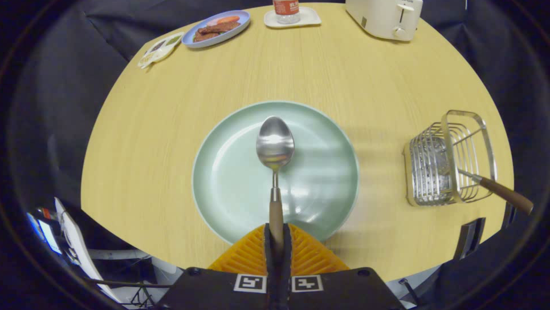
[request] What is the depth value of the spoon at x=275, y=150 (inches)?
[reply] 6.9 inches.
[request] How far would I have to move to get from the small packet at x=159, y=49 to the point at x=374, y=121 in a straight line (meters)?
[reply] 0.626 meters.
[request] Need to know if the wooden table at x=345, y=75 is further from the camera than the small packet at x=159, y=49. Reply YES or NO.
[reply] NO.
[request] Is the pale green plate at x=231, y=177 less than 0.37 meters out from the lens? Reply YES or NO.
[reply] YES.
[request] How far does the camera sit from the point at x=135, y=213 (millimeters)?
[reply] 246 millimeters.
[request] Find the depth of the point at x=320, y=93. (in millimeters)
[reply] 255 millimeters.
